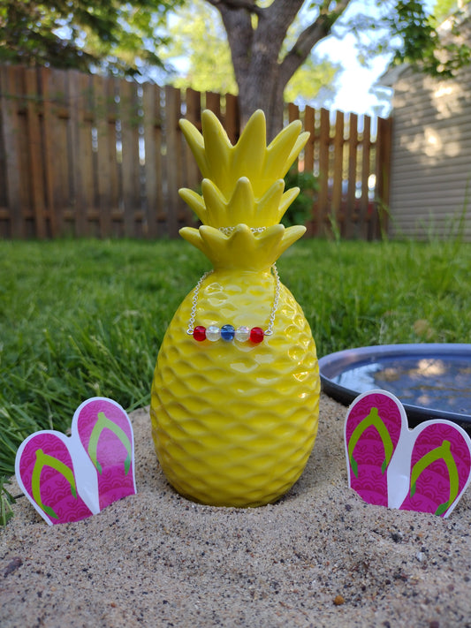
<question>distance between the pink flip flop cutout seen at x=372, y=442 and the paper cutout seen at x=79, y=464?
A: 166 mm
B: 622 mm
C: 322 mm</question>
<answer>A</answer>
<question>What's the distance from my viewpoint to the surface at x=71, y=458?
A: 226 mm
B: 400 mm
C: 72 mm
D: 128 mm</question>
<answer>B</answer>
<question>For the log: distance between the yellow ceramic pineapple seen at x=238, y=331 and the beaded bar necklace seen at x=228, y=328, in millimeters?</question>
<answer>6 mm</answer>
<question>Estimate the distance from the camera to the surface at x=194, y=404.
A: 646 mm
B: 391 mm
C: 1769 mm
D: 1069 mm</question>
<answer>B</answer>
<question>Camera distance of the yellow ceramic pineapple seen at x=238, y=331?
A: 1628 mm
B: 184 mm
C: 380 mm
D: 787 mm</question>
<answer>C</answer>
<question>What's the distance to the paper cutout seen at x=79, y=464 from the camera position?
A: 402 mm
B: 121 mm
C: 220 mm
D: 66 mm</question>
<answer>A</answer>
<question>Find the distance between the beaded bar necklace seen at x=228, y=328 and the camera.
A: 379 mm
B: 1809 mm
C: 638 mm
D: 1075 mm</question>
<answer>A</answer>
